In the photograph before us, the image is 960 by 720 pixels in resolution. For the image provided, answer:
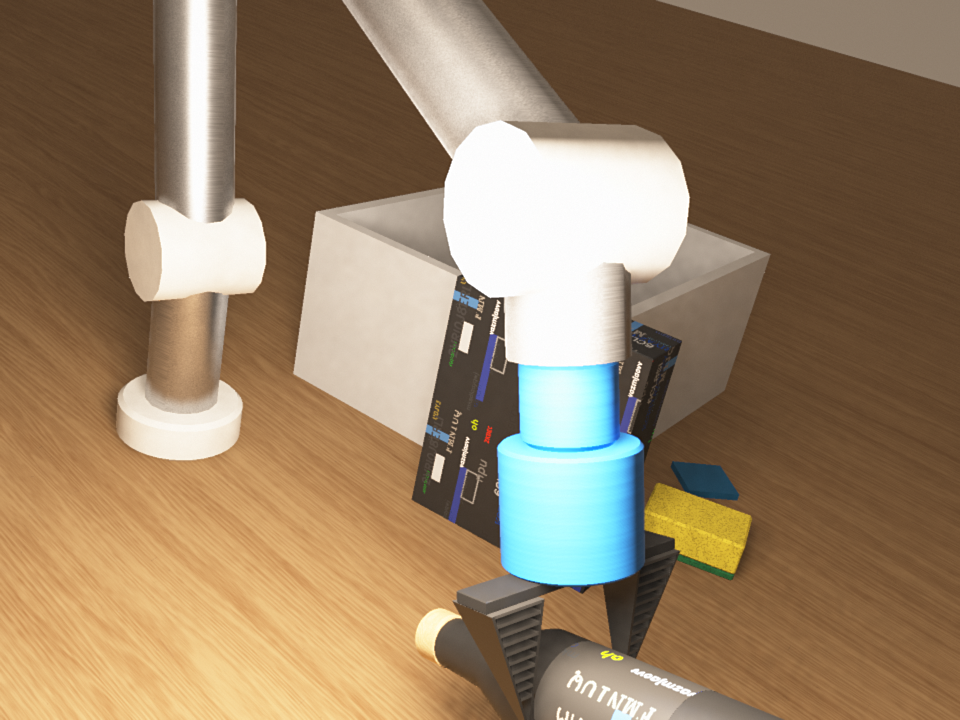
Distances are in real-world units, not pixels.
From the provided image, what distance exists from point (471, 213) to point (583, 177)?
0.058 metres

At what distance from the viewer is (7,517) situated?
757 millimetres

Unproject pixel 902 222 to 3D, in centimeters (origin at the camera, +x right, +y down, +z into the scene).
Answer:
(87.2, -28.4, 216.9)

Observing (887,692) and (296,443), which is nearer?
(887,692)

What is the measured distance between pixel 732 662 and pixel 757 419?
1.433 feet

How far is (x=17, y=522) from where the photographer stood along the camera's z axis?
754 millimetres

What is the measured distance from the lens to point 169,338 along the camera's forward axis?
2.739 ft

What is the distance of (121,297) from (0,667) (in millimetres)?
556

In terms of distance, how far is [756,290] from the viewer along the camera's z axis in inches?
45.58

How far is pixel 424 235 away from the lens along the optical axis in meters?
1.107

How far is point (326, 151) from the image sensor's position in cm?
178.3

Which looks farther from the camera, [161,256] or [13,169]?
[13,169]

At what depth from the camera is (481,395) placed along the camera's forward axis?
0.813 metres

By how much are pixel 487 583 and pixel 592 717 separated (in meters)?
0.076

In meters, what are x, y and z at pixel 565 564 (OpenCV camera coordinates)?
(0.039, 0.094, 0.481)

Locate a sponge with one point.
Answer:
(699, 529)

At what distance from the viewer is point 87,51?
2.086 meters

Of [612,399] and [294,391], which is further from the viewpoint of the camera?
[294,391]
